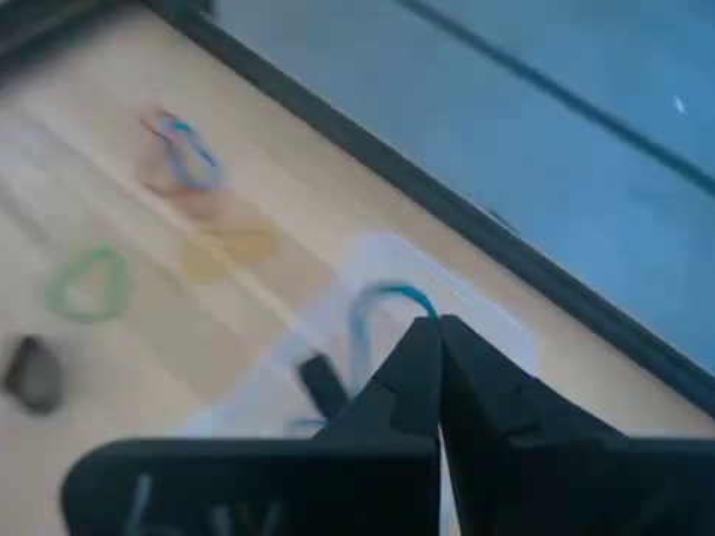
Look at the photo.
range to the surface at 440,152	167.4 centimetres
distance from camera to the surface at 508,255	40.9 centimetres
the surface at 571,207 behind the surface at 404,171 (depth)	119.8 centimetres
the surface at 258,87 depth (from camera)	47.3 centimetres
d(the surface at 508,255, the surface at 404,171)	11.7 centimetres
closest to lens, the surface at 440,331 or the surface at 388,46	the surface at 440,331
